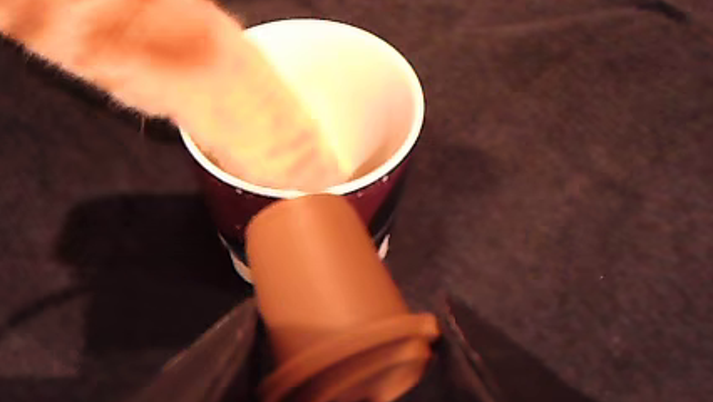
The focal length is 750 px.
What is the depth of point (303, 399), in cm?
11.2
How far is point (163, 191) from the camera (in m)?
0.32
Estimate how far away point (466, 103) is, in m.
0.35
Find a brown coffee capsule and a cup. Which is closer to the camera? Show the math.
Brown coffee capsule: at (350, 345), depth ≈ 10.8 cm
Cup: at (350, 77), depth ≈ 28.0 cm
Compare the depths: 10.8 < 28.0
Answer: brown coffee capsule
